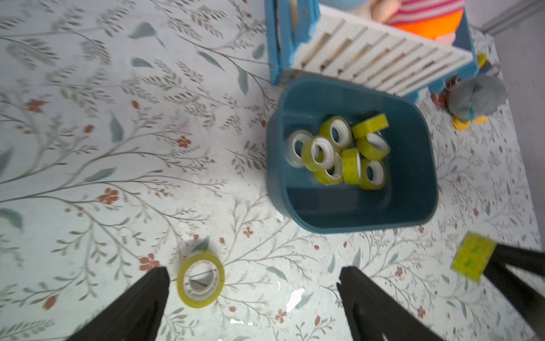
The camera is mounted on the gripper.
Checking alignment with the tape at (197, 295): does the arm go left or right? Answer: Left.
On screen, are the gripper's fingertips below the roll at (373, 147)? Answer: Yes.
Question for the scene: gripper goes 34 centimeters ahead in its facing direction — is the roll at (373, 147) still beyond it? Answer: No.
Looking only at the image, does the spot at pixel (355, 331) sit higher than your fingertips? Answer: No.
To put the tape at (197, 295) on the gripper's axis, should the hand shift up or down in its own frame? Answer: Down.
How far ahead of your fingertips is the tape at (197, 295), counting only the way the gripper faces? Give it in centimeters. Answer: 5.9 centimeters.
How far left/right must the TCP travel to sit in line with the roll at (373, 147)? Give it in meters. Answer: Right: 0.172 meters.
